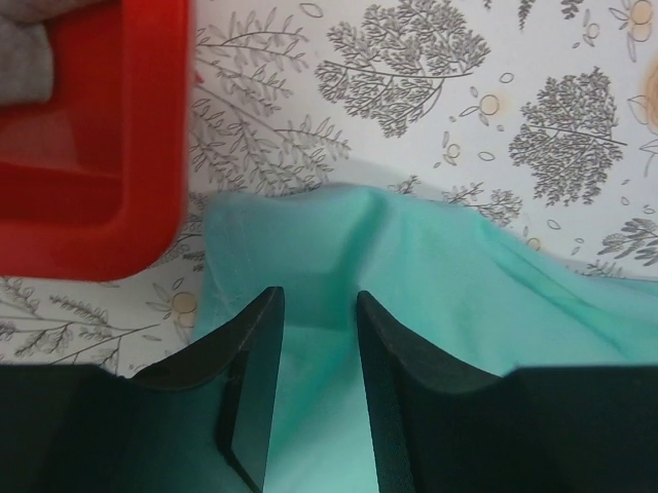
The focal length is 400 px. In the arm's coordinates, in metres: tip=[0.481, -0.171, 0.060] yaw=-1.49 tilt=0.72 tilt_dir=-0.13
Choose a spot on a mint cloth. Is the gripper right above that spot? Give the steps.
Mint cloth: at (497, 303)
Where the gripper would land: (308, 284)
Gap right in the image ≈ 0.088 m
Gap up in the image ≈ -0.012 m
Image right, in the arm's axes = (cos(yaw), sin(yaw)) = (cos(-1.49), sin(-1.49)) = (0.081, -0.997)
Image up, in the arm's axes = (-sin(yaw), cos(yaw)) = (0.997, 0.081)
Move = gap right * image right + gap up * image up = 0.088 * (0.081, -0.997) + (-0.012) * (0.997, 0.081) = (-0.005, -0.089) m
Target = tip + move = (0.481, -0.171) + (-0.005, -0.089) = (0.476, -0.260) m
Length of the move = sqrt((-0.005)^2 + (-0.089)^2) = 0.089 m
Lined up (within 0.02 m)? 0.089 >= 0.02, so no
